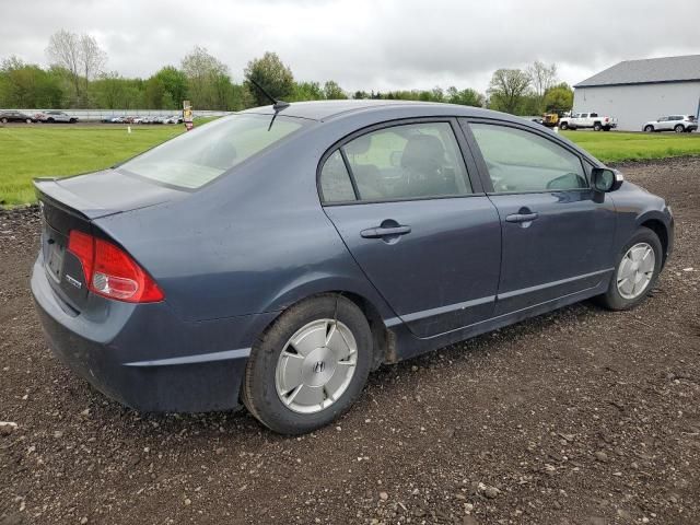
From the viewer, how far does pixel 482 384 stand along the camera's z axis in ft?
10.9

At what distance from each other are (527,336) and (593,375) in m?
0.64

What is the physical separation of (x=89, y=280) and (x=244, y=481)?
3.65 feet

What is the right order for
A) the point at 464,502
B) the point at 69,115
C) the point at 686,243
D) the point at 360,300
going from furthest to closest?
1. the point at 69,115
2. the point at 686,243
3. the point at 360,300
4. the point at 464,502

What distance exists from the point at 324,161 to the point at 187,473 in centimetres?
160

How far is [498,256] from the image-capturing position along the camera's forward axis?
332 cm

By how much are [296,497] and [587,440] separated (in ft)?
4.85

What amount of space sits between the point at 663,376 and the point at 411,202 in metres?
1.94

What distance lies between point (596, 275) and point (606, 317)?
47cm

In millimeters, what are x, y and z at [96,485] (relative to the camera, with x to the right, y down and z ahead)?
(-1108, 974, 2416)

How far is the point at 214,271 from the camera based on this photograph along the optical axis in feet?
7.62

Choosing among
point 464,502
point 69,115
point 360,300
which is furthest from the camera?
point 69,115

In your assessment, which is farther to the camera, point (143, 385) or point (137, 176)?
point (137, 176)

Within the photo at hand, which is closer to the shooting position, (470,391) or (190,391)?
(190,391)

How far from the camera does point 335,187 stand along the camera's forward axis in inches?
109

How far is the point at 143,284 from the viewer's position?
7.31 ft

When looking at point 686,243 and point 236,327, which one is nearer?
point 236,327

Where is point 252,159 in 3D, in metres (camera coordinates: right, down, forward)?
(-0.47, -0.50, 2.67)

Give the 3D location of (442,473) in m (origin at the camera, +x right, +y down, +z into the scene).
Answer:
(0.42, 0.96, 2.51)

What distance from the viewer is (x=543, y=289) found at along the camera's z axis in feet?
12.1

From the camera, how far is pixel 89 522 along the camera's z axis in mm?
2209

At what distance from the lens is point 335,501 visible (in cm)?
234

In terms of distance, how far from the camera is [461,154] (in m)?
3.28
